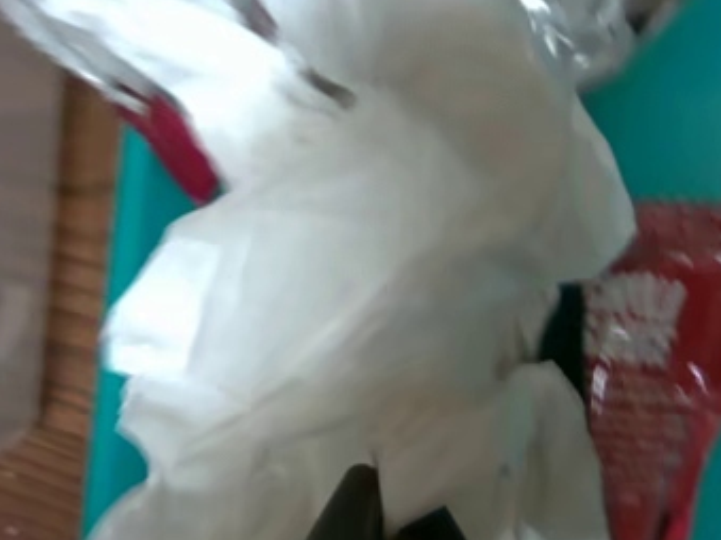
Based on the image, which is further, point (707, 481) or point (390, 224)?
point (707, 481)

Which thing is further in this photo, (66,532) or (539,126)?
(66,532)

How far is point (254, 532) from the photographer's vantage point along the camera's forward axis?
0.107 metres

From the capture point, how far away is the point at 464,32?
0.096m

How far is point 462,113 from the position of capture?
9.7 cm

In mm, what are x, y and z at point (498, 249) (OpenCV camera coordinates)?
(19, -3, 96)

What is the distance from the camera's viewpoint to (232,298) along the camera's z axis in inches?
4.10

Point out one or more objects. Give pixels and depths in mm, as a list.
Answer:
- crumpled white napkin [343, 275]: 99 mm
- foil wrapper [675, 381]: 102 mm

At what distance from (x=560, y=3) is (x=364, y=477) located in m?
0.073

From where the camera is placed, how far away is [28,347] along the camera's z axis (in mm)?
166

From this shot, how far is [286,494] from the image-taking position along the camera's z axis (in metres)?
0.104

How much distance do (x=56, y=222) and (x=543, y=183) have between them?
11.5cm

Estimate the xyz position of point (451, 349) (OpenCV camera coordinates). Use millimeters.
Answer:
(13, 11, 97)

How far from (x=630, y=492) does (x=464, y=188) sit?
2.13 inches

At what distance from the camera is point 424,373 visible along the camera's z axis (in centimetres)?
9.6

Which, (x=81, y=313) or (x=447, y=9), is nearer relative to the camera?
(x=447, y=9)

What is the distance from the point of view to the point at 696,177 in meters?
0.116

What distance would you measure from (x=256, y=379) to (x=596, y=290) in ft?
0.173
